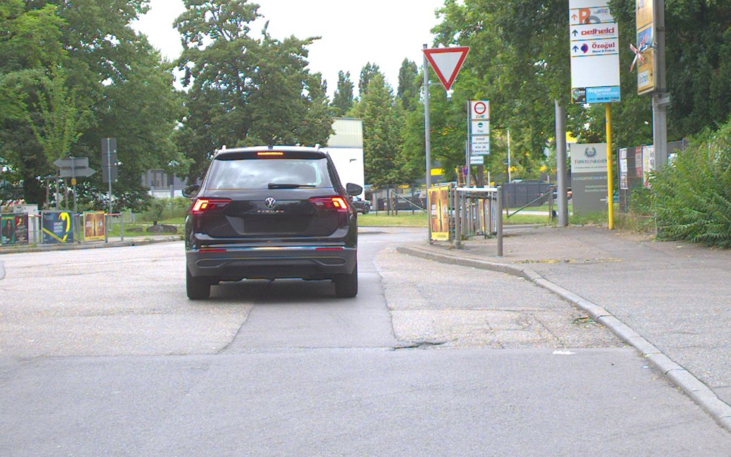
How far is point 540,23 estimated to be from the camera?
134 feet

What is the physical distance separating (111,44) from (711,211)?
56.2 meters

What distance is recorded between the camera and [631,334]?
1465 cm

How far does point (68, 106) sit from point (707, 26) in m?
35.4

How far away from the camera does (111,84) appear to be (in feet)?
237

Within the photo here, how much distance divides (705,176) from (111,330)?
11977 mm

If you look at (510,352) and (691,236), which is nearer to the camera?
(510,352)

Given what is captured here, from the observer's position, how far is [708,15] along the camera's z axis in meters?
37.1

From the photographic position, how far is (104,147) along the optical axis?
239ft

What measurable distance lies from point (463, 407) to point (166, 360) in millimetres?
3284

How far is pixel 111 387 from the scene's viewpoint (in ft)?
40.0

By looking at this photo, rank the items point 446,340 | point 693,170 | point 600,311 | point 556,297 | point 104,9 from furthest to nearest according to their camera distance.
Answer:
point 104,9
point 693,170
point 556,297
point 600,311
point 446,340

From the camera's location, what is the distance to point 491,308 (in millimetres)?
17782

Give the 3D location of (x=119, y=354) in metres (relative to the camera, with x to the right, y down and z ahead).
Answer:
(-1.90, 0.97, 14.09)

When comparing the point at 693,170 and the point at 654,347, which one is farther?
the point at 693,170

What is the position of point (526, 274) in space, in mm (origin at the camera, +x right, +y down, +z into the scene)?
(2003, 566, 22478)

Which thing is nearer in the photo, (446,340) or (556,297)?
(446,340)

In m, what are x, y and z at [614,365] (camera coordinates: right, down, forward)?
(1.75, 0.96, 12.70)

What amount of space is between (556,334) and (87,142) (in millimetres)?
54466

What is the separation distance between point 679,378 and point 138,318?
6704 millimetres

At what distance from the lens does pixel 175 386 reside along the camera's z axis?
39.6 feet

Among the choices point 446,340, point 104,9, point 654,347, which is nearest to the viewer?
point 654,347

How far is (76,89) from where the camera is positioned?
221ft
